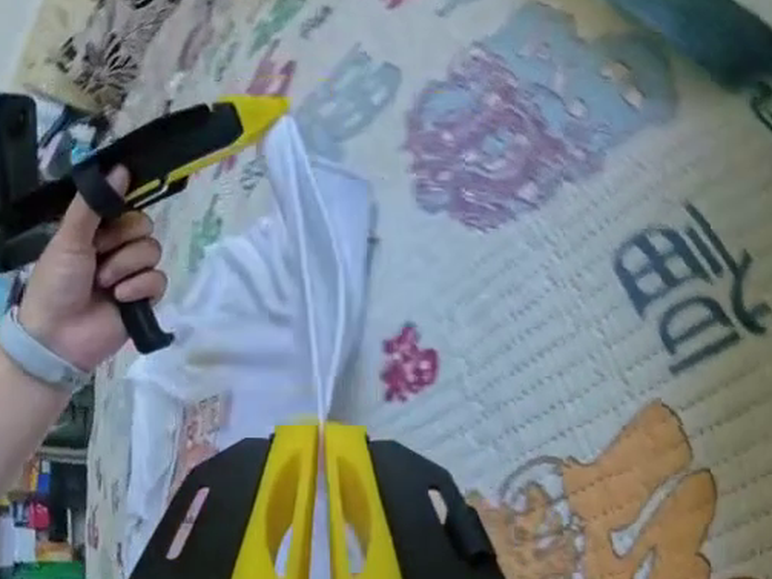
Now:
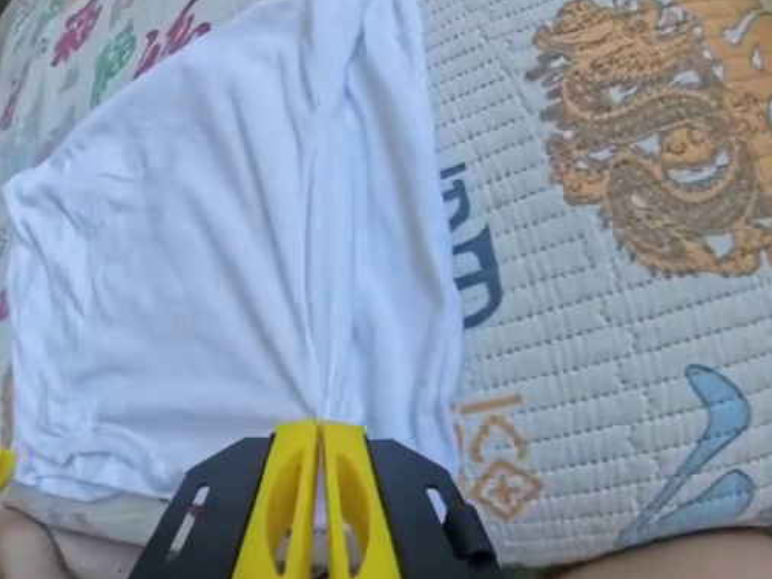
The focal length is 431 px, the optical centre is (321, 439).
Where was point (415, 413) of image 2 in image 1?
out of view
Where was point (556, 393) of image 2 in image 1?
out of view
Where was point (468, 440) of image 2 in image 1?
out of view
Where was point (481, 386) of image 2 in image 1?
out of view
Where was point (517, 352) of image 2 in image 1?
out of view
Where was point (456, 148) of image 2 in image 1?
out of view
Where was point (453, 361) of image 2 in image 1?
out of view
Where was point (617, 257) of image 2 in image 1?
out of view
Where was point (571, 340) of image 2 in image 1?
out of view
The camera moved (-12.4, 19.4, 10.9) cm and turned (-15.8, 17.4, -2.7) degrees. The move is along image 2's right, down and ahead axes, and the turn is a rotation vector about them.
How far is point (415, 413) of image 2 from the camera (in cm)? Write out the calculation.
Same point in image 1: out of view, so can't triangulate
Depth ≈ 20.4 cm
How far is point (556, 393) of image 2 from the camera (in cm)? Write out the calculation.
Same point in image 1: out of view, so can't triangulate
Depth ≈ 17.3 cm
